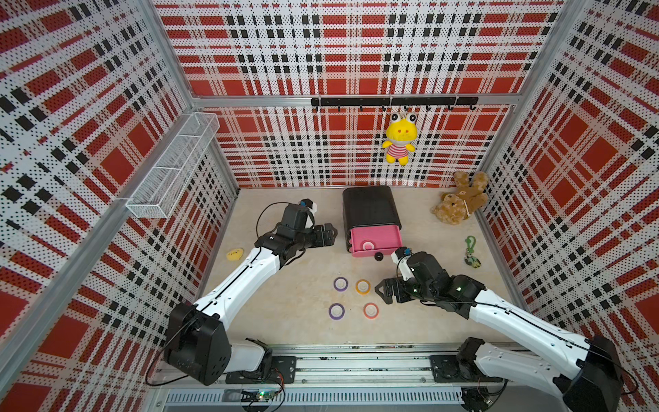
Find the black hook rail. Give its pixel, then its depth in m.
(316, 103), 0.903 m
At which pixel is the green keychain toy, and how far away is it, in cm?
(471, 239), 105.0 cm
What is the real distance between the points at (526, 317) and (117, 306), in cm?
92.8
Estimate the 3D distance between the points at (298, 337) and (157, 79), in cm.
92.1
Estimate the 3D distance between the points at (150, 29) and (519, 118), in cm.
125.6
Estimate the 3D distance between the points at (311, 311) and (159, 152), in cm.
68.8
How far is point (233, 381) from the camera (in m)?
0.73
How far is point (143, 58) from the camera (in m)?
0.72
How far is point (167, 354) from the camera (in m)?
0.43
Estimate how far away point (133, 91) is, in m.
0.68
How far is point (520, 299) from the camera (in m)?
0.94
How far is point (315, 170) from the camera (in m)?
1.23
